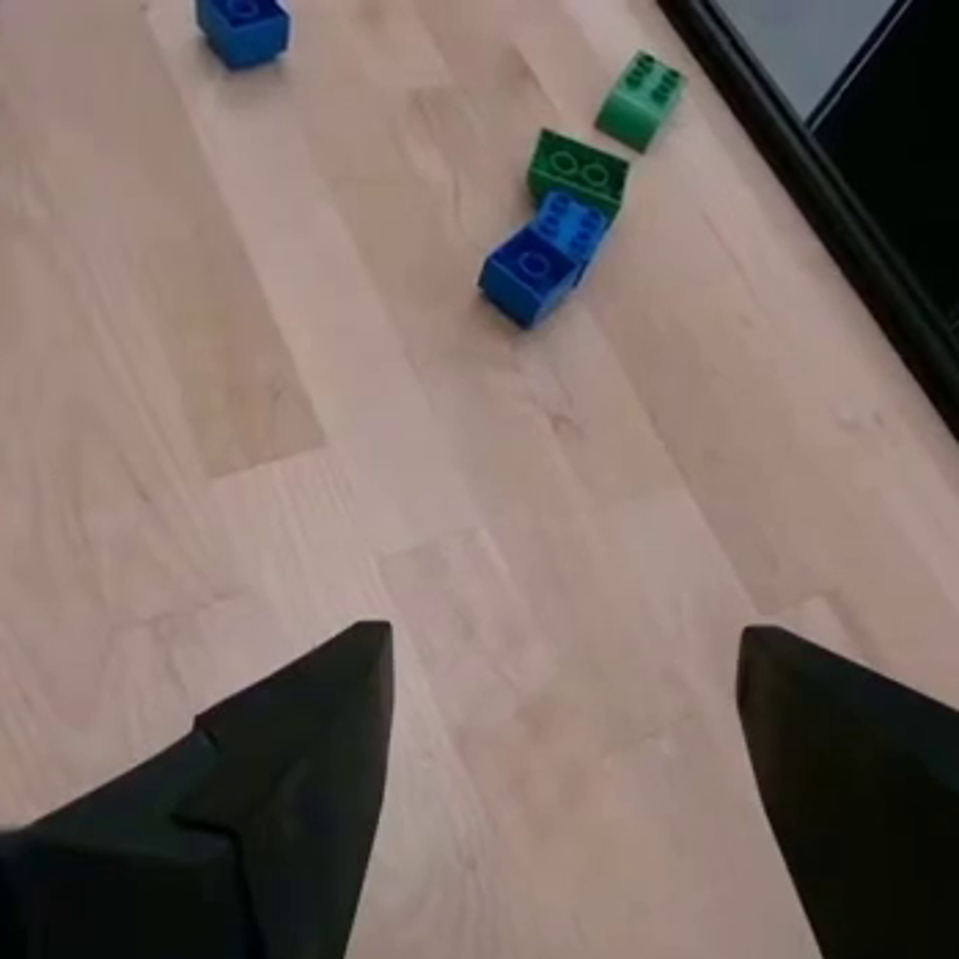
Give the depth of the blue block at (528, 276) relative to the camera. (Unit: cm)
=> ~38.7cm.
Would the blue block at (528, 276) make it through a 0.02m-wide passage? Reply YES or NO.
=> NO.
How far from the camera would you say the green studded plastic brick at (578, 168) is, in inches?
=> ~17.1in.
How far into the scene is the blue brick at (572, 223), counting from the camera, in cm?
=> ~41.2cm.
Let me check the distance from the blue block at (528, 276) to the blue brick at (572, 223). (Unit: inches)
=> ~1.8in.
